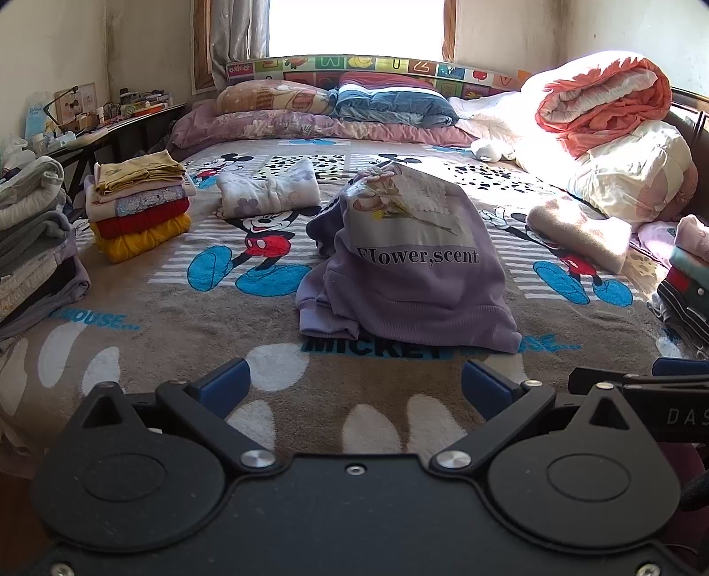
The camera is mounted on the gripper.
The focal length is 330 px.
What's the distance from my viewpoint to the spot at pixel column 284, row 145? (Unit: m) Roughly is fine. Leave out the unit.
1.23
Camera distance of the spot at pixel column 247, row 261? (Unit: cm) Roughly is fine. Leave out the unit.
51
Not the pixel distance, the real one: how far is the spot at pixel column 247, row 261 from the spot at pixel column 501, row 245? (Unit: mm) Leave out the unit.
461
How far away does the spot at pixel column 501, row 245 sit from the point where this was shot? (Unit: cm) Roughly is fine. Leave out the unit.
59
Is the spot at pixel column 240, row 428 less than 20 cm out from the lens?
no
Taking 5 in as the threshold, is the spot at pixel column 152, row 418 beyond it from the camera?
no
